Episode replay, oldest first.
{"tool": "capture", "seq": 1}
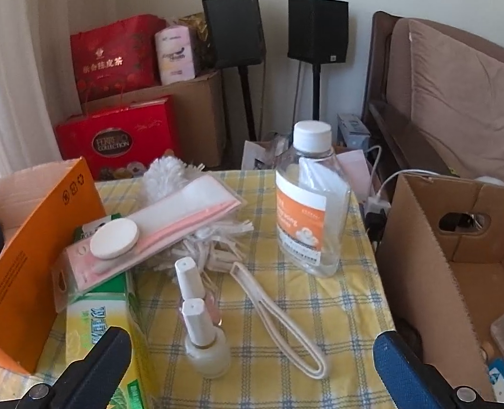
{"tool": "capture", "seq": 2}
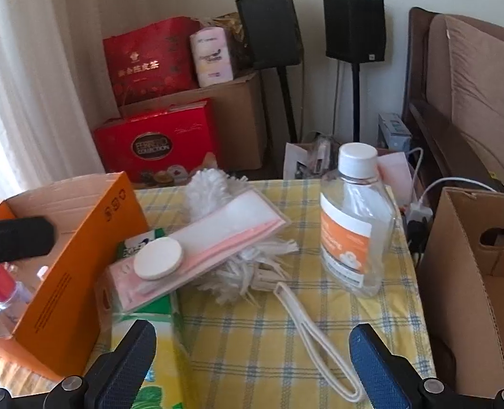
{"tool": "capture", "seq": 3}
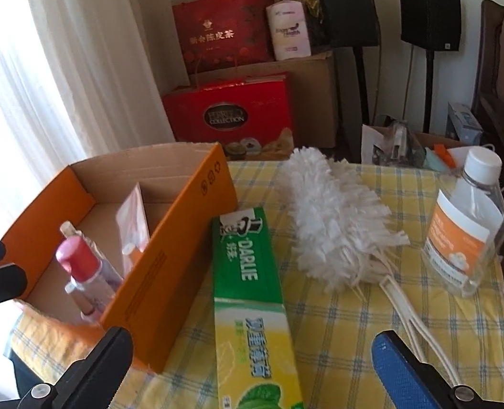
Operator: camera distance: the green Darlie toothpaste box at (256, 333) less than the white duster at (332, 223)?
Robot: Yep
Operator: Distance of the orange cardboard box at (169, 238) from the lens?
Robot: The distance between the camera and the orange cardboard box at (169, 238) comes out to 0.242 m.
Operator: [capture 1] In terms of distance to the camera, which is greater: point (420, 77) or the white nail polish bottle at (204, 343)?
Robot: Of the pair point (420, 77) and the white nail polish bottle at (204, 343), the one farther out is point (420, 77).
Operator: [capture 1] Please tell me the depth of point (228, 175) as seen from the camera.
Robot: Seen from the camera, point (228, 175) lies at a depth of 0.433 m.
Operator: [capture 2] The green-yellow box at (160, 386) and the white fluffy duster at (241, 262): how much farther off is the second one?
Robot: Seen from the camera, the white fluffy duster at (241, 262) lies further off than the green-yellow box at (160, 386) by about 0.089 m.
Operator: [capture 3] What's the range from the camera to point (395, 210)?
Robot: From where the picture was taken, point (395, 210) is about 0.322 m away.
